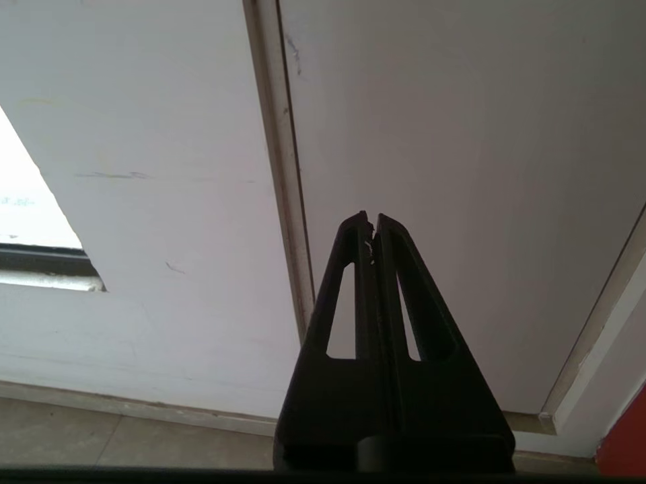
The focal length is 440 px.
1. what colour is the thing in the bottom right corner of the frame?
It's red.
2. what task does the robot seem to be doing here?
Unclear, maybe approaching or opening a door
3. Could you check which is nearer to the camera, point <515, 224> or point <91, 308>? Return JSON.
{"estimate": "point <515, 224>"}
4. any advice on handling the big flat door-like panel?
No handle in view, so don't try grasping its flat face; find a handle or push gently
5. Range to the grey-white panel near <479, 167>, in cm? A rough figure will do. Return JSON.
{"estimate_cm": 62}
